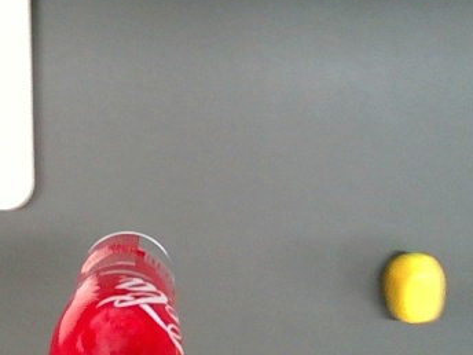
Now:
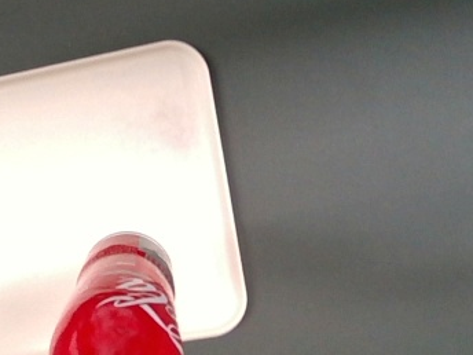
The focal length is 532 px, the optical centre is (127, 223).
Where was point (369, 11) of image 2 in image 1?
out of view
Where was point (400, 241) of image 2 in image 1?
[162, 162]
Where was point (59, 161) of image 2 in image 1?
out of view
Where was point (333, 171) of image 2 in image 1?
[118, 93]
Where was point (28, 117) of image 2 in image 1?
out of view
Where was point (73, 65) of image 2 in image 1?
out of view
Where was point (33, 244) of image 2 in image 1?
out of view
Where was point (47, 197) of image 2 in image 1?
out of view
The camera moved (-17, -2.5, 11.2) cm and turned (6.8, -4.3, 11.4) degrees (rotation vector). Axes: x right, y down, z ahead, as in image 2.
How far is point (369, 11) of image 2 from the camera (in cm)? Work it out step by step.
In image 1: out of view, so can't triangulate
Estimated depth ≈ 44.5 cm
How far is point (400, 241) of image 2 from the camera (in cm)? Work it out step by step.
In image 1: (162, 162)
Lens distortion: small
Without the rotation = (162, 162) rotated by (-6.8, 4.3, -11.4) degrees = (195, 215)
Shift in x = 195 − 400 = -205 px
Pixels from centre = 195 − 127 = 68 px
Depth = (focal length × move right − pixels from centre × move ahead) / shift = (532 × (-17) − 68 × 11.2) / (-205) = (-9044 − 761.6) / (-205) = -9805.6 / (-205) = 47.8 cm
